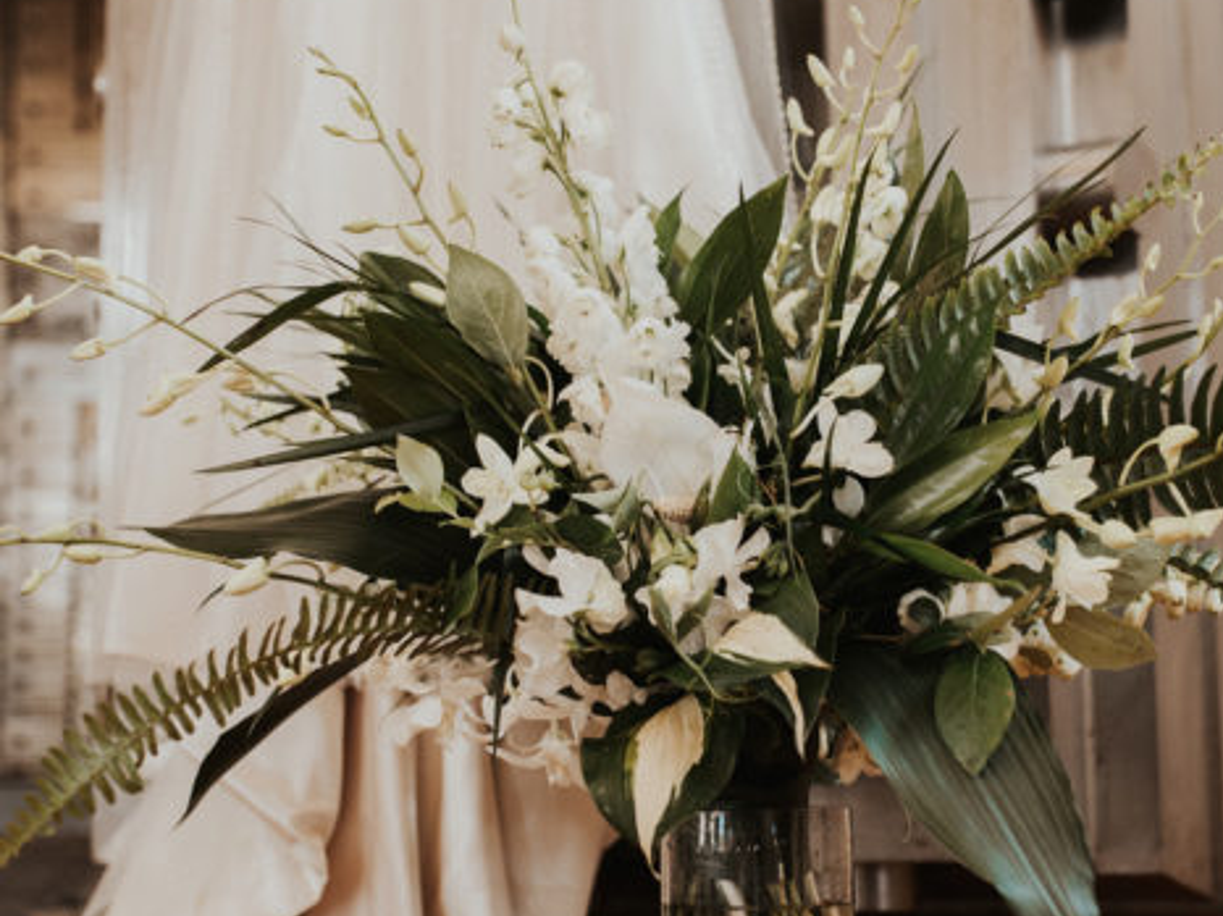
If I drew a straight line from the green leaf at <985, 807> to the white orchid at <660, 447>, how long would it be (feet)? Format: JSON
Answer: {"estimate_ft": 0.8}
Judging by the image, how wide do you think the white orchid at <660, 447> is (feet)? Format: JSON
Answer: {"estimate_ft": 0.2}
